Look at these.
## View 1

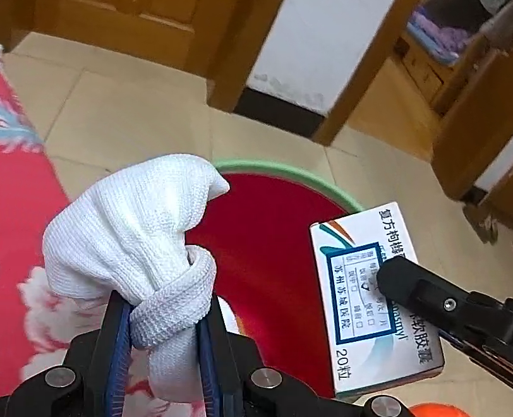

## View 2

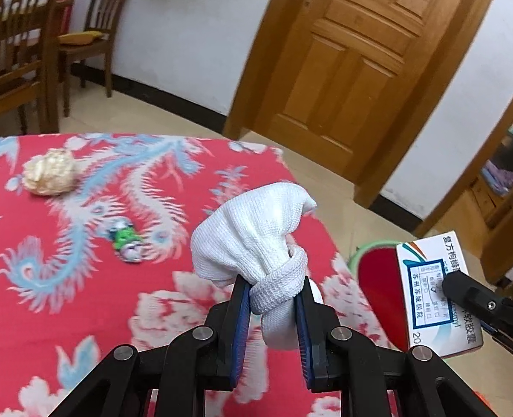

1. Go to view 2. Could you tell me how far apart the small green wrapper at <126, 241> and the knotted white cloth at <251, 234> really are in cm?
About 17.0 cm.
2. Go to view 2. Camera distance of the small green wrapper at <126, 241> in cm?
The depth is 22.7 cm.
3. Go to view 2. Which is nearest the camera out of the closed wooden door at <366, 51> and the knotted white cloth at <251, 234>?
The knotted white cloth is nearer.
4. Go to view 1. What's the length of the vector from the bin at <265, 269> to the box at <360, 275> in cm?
About 29.0 cm, straight-line.
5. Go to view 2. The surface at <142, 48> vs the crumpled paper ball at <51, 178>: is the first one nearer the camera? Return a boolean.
false
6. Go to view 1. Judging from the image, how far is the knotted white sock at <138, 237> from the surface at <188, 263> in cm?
I'd say 1.6 cm.
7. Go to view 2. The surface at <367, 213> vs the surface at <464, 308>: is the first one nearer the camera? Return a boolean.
false
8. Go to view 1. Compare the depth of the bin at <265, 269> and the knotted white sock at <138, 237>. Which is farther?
The bin sits farther back.
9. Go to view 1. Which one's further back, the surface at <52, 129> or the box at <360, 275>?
The surface at <52, 129> lies farther out.
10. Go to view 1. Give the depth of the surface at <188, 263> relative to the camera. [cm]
10.9 cm or so.
